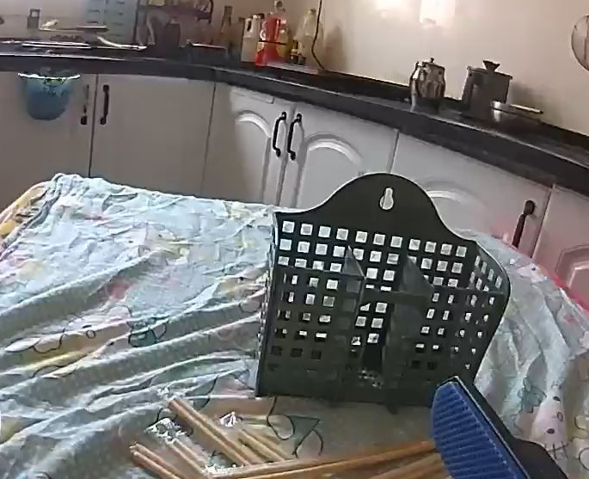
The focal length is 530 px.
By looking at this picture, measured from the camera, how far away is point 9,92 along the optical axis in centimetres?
133.0

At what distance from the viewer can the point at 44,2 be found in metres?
1.752

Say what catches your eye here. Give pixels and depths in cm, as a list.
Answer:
- dark green lattice utensil holder (380, 301): 36.2 cm
- patterned tablecloth (70, 353): 37.8 cm

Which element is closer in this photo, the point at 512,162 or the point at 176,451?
the point at 176,451

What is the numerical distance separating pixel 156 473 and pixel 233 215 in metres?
0.499

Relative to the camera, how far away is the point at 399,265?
1.396 feet

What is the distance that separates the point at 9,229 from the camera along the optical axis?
57.2 cm

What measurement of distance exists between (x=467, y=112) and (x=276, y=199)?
0.600m

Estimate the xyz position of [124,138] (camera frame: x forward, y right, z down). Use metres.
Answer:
(1.603, -0.534, -0.326)

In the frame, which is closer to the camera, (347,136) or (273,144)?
(347,136)

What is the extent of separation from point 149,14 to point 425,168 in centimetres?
143.2

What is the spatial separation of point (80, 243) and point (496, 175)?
0.738 m

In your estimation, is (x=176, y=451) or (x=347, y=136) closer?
(x=176, y=451)

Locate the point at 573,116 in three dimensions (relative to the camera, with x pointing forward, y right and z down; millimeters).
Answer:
(1300, 786, -334)

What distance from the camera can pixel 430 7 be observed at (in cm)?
166.2

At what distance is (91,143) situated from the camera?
60.74 inches

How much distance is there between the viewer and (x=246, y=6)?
7.241ft

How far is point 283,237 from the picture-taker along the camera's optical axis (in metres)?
0.409
